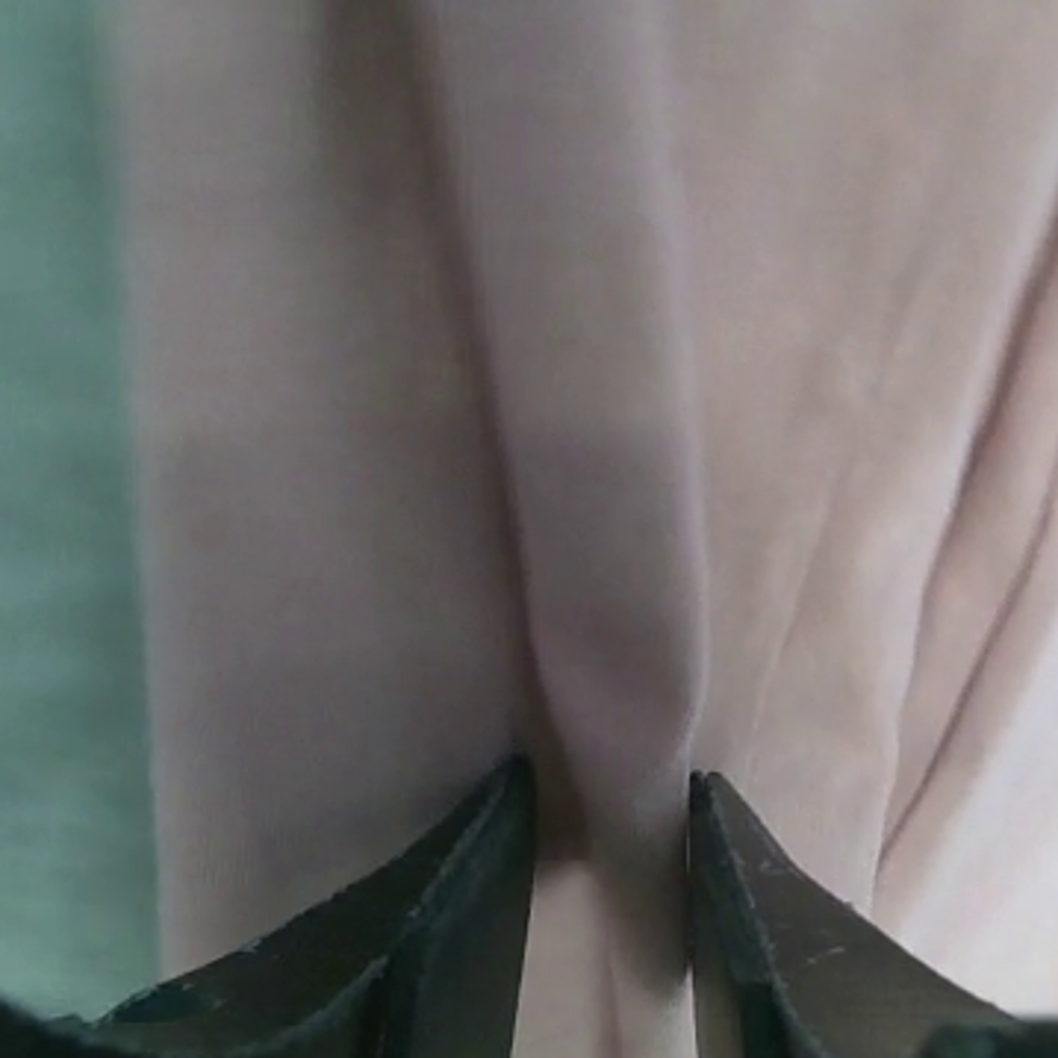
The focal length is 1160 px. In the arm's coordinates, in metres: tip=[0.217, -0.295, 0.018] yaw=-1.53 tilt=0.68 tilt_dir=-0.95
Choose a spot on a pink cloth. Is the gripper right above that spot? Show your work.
Pink cloth: pixel (853, 375)
Going straight down, the gripper lands at: (597, 786)
Error right in the picture ≈ 0.044 m
Error up in the picture ≈ 0.046 m
Picture right, in the arm's axes = (cos(yaw), sin(yaw)) = (cos(-1.53), sin(-1.53)) = (0.041, -0.999)
Picture up, in the arm's axes = (-sin(yaw), cos(yaw)) = (0.999, 0.041)
Move = error right × picture right + error up × picture up = 0.044 × (0.041, -0.999) + 0.046 × (0.999, 0.041) = (0.048, -0.042) m
Target = tip + move = (0.217, -0.295) + (0.048, -0.042) = (0.265, -0.337) m
Distance to move = √(0.048² + (-0.042)²) = 0.064 m
Lined up (within 0.02 m)? 0.064 ≥ 0.02, so no
